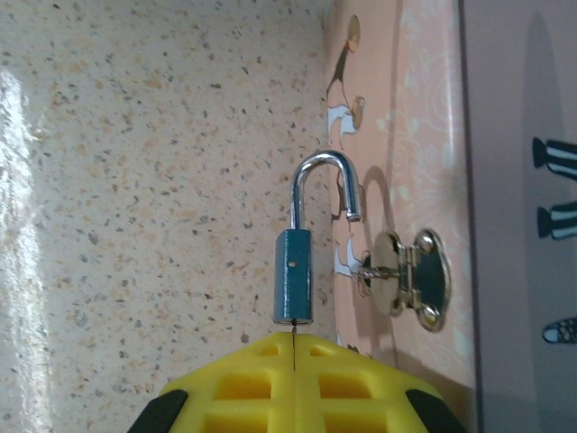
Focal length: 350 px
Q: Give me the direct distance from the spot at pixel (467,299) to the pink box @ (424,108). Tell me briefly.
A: Roughly 4.3 cm in a straight line.
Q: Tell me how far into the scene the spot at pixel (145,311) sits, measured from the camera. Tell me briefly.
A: Roughly 13.7 cm from the viewpoint.
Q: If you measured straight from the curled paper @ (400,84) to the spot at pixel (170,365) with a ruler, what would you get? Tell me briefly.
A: I can't spot any curled paper.
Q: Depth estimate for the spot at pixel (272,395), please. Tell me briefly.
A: Estimated at 6.3 cm.
